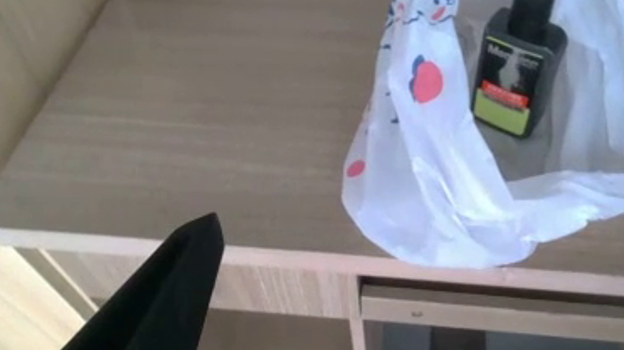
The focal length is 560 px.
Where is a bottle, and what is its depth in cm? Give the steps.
Location: (523, 42)
Opposite edges: (482, 45), (557, 65)
Apparent span = √((557 − 482)² + (65 − 45)²) = 78 px
True span ≈ 6.2 cm
Distance from the camera = focal length × true span ÷ apparent span = 560 × 6.2 ÷ 78 = 44.5 cm
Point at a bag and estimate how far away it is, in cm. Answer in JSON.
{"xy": [460, 194], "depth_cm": 35.9}
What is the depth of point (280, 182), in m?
0.48
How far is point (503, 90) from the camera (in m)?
0.48
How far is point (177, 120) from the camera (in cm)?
52.6
